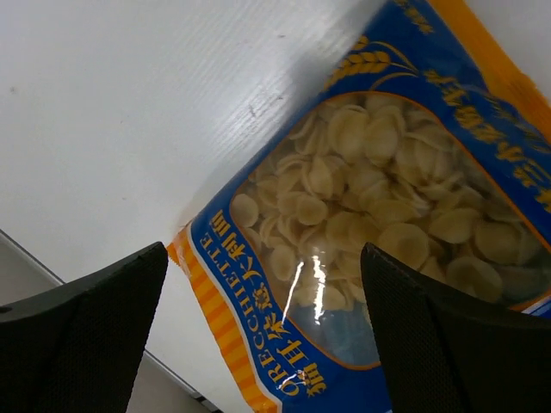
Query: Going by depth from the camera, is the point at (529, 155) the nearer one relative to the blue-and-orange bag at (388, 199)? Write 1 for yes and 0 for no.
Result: 1
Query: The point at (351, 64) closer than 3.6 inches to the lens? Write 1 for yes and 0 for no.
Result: 0
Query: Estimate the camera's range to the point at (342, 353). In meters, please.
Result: Somewhere near 0.178 meters.
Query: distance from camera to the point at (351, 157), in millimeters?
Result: About 162 millimeters from the camera.
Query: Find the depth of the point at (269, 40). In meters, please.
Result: 0.204 meters.
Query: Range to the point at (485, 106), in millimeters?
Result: 139 millimeters from the camera.
